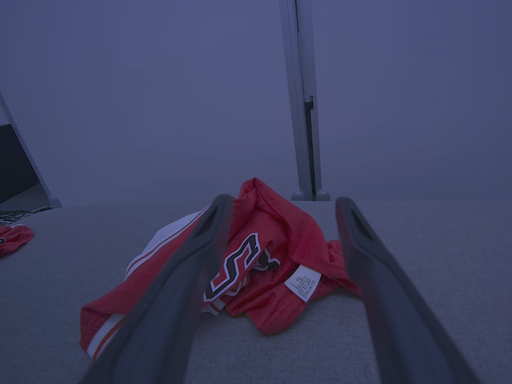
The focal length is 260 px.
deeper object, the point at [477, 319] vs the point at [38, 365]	point at [38, 365]
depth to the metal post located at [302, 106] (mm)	629
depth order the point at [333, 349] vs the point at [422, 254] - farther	point at [422, 254]
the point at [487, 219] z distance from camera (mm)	305
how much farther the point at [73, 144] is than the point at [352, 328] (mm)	699
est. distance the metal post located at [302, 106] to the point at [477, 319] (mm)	545
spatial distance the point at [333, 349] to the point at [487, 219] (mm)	283
